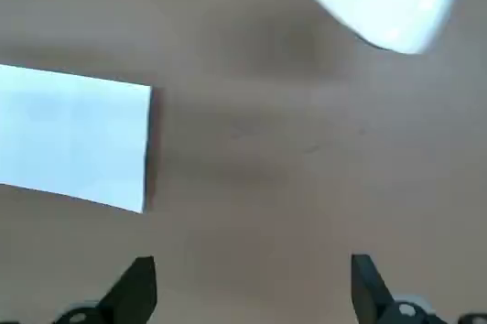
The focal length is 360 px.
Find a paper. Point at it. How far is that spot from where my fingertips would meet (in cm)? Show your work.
Where the fingertips would meet: pixel (256, 259), depth ~ 15.6 cm
Paper: pixel (70, 133), depth ~ 60.0 cm
Ahead = object depth - fingertip depth = 60.0 - 15.6 = 44.4 cm
Right of the fingertips ~ -34.2 cm
Down from the fingertips ~ -5.8 cm
Distance = sqrt(ahead**2 + right**2 + down**2) = sqrt(44.4**2 + (-34.2)**2 + (-5.8)**2) = 56.3 cm
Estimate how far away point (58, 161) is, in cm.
61.0
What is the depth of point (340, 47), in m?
0.52
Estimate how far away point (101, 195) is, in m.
0.61
